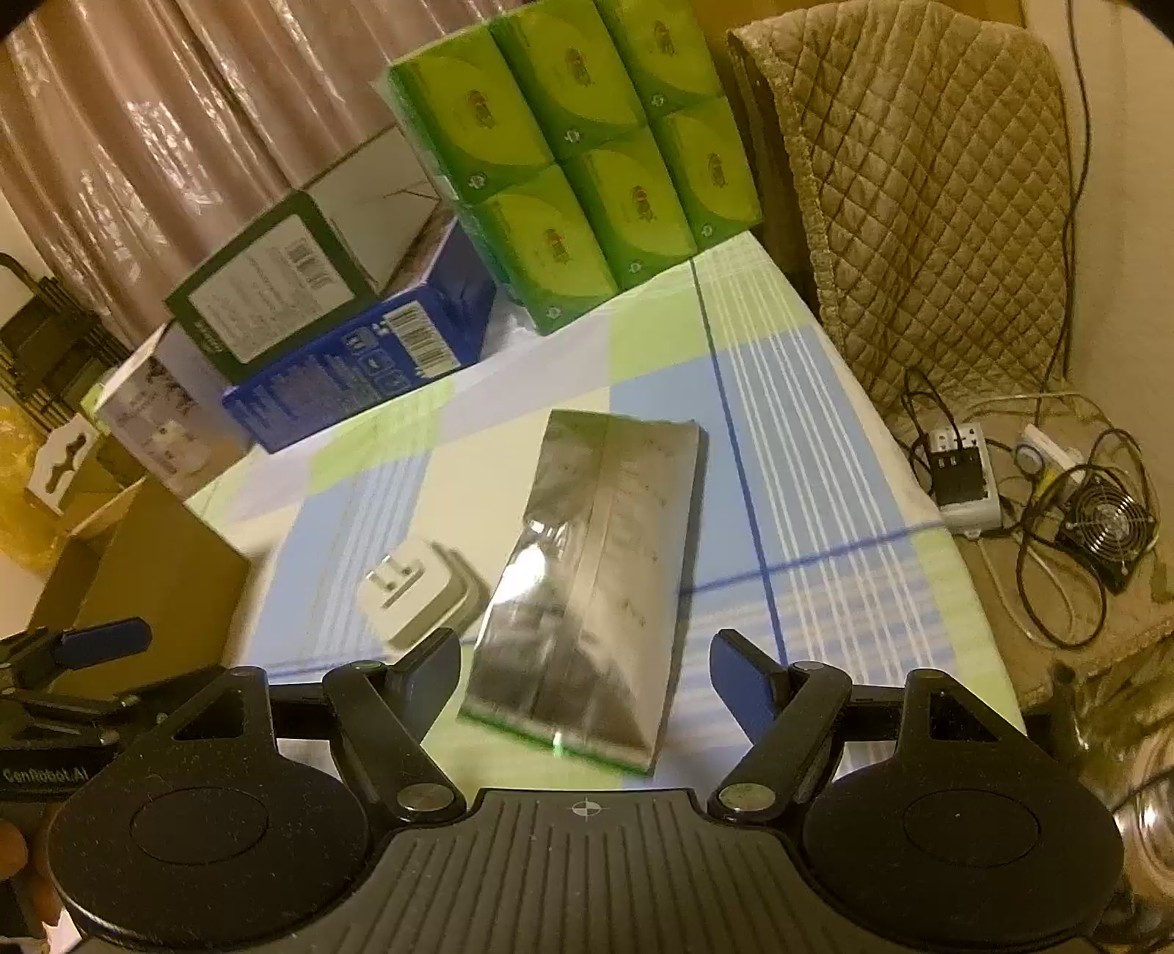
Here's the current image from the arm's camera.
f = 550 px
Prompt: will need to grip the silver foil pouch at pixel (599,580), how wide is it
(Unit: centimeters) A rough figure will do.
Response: I'd estimate 8cm.

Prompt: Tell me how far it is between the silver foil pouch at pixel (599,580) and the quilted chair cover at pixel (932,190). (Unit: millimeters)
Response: Close to 548mm.

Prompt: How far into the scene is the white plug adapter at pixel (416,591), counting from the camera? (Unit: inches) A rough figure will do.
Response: Roughly 11in from the viewpoint.

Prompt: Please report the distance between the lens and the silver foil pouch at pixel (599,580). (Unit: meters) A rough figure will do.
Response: 0.23m from the camera.

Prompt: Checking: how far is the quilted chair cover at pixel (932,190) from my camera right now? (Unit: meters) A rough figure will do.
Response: About 0.42m from the camera.

